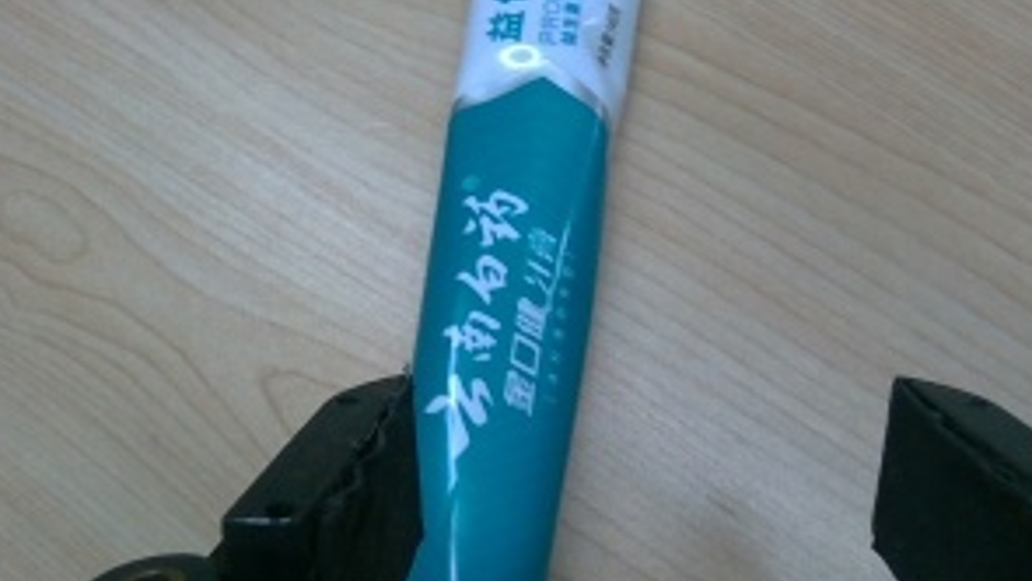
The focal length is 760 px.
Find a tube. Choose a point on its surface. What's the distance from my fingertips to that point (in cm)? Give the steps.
Where the fingertips would meet: at (643, 421), depth: about 11.2 cm
Tube: at (519, 362), depth: about 14.0 cm
Forward = object depth - fingertip depth = 14.0 - 11.2 = 2.8 cm
Right of the fingertips: about -2.0 cm
Down from the fingertips: about -0.9 cm
Straight-line distance = sqrt(forward^2 + right^2 + down^2) = sqrt(2.8^2 + (-2.0)^2 + (-0.9)^2) = 3.6 cm
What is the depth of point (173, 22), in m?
0.185
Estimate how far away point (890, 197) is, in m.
0.173
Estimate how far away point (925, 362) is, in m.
0.163
